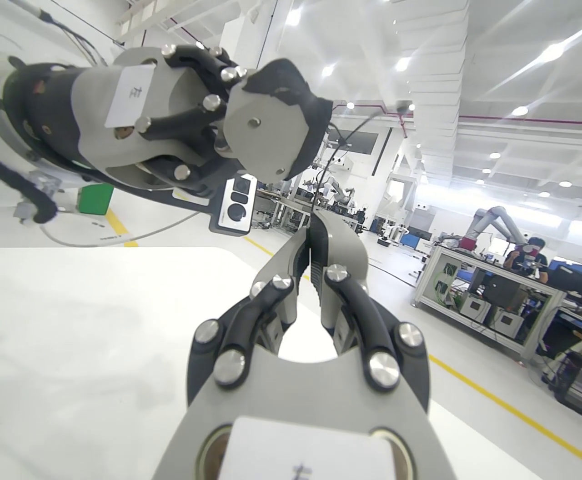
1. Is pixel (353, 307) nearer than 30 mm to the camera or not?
no
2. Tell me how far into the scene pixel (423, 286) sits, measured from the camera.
2850 mm or so.
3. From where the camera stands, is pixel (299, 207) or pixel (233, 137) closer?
Looks like pixel (233, 137).
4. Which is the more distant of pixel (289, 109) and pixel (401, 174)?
Pixel (401, 174) is farther.
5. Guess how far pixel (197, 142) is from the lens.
The camera is 99 mm from pixel (197, 142).
